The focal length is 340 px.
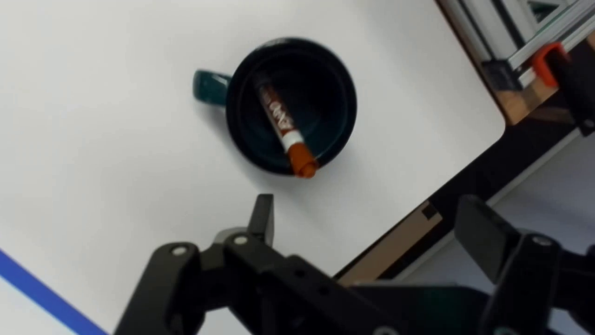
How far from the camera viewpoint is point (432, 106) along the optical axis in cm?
37.3

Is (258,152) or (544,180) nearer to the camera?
(258,152)

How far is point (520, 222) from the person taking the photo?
1.160 meters

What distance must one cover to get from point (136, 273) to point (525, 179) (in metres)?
1.438

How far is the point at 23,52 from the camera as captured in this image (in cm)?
30.7

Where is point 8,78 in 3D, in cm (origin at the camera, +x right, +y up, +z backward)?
(-26.4, 8.2, -31.0)

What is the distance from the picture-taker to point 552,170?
128.3 centimetres

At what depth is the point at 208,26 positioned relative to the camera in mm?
321

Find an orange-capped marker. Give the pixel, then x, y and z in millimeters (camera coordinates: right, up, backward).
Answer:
(284, 122), at (-12, 38, -279)

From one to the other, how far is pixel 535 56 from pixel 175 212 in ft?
1.302

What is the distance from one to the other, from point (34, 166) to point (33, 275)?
11.9 centimetres

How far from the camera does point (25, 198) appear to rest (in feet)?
1.109

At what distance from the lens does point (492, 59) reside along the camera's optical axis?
0.350m

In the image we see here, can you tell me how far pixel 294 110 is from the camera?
1.118ft

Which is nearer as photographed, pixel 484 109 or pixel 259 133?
pixel 259 133

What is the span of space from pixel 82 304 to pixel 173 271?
35.9cm

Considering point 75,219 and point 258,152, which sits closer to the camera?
point 258,152

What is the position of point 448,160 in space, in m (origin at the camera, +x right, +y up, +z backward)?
(0.170, 0.010, -0.390)
